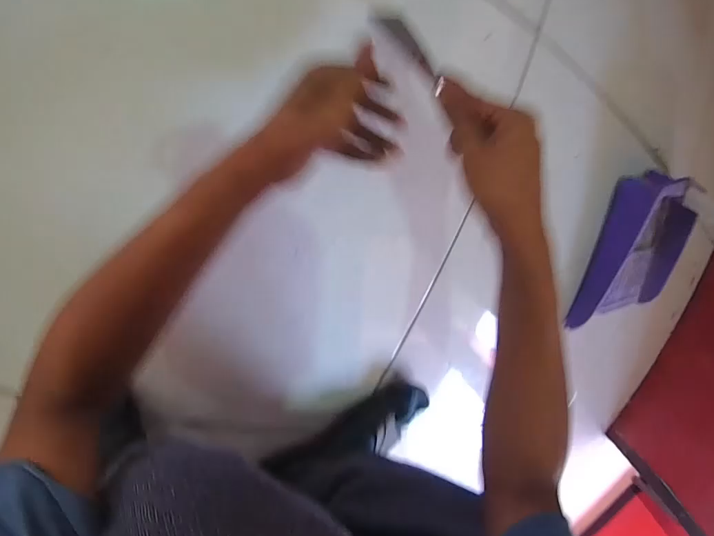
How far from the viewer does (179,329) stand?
43.9 centimetres

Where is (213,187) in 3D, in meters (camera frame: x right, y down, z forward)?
(-0.096, -0.055, 0.270)

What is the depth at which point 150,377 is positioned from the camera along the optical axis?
0.45 m

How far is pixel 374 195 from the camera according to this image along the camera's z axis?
0.43 metres

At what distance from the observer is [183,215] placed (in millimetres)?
271

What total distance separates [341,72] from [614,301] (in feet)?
2.54

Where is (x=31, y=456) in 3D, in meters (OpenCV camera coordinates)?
(-0.196, 0.119, 0.185)

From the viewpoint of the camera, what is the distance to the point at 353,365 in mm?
552

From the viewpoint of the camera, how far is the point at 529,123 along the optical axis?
0.926ft

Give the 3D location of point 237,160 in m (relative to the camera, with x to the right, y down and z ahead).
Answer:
(-0.078, -0.073, 0.270)

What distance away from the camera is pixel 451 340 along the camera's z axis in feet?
1.91

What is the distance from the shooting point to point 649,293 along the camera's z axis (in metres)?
0.84

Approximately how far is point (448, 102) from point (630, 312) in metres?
0.82

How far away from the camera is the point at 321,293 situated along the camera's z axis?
1.562 ft
